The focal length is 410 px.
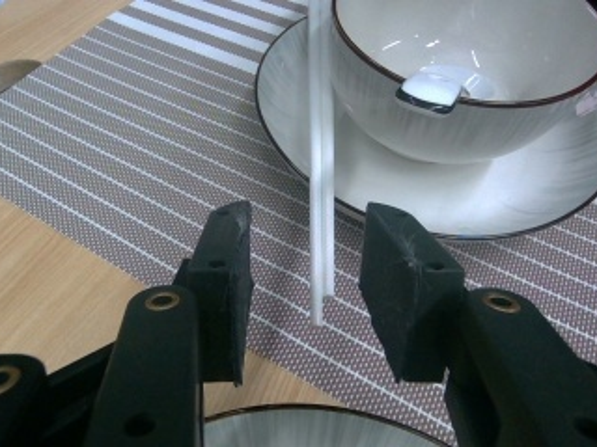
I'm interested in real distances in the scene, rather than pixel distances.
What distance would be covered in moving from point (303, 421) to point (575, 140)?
193 millimetres

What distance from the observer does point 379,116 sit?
0.170 meters

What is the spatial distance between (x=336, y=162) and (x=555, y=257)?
0.113 m

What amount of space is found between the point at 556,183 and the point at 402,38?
0.105 metres

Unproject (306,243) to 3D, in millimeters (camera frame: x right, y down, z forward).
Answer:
(4, 9, 196)

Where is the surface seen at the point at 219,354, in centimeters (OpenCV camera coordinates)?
(-1.5, 2.6, 7.8)

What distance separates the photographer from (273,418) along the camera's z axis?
0.118 metres

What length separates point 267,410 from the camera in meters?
0.117

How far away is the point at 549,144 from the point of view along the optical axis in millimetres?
218

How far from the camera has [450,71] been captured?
0.219 metres

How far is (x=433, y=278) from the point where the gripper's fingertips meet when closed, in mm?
44

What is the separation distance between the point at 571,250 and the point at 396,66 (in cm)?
12.5

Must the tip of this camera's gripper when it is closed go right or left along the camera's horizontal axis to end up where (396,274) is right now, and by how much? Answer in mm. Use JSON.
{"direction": "right", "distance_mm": 17}

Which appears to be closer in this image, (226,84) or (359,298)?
(359,298)

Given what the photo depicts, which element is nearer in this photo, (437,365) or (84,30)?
(437,365)

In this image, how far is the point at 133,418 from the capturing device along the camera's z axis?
1.85 inches

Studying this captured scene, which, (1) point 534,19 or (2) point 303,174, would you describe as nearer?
(2) point 303,174

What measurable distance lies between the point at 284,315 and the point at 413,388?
2.30 inches

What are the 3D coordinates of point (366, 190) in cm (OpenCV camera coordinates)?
(3.4, -1.6, 20.5)

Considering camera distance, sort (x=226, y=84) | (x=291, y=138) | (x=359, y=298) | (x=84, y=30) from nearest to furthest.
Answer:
1. (x=359, y=298)
2. (x=291, y=138)
3. (x=226, y=84)
4. (x=84, y=30)

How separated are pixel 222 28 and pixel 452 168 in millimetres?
190

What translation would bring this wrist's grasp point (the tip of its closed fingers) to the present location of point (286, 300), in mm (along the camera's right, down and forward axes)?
(-8, 27, 66)

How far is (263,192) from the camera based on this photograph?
0.210 meters

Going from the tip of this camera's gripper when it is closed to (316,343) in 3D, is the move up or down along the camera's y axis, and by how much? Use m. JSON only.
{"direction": "down", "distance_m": 0.043}

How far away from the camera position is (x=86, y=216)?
0.196m

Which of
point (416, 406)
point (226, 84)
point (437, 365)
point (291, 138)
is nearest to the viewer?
point (437, 365)

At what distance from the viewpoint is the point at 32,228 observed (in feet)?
0.627
